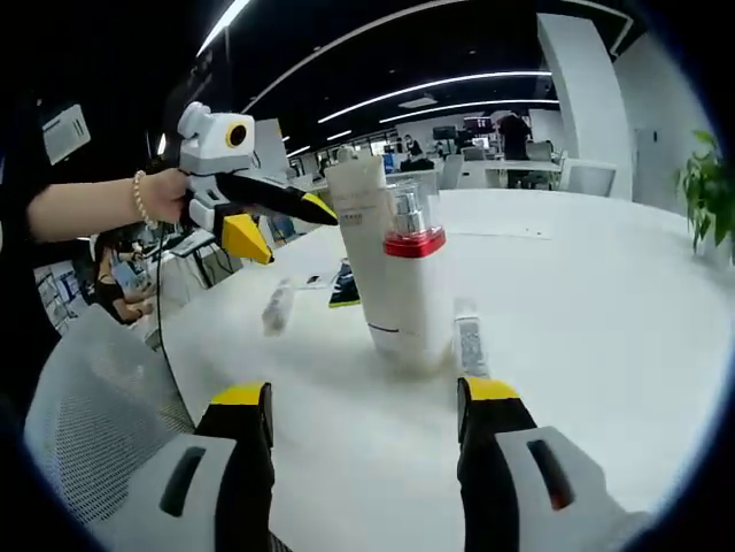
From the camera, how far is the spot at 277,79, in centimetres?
The camera is 269.3 centimetres from the spot at 277,79.
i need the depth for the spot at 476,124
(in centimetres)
394.3 centimetres.
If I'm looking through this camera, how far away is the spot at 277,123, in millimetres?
4134 millimetres or so.
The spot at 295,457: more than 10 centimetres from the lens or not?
yep
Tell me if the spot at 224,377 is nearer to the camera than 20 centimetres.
nope
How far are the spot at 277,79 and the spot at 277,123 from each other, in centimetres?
Straight line: 151.9 centimetres.
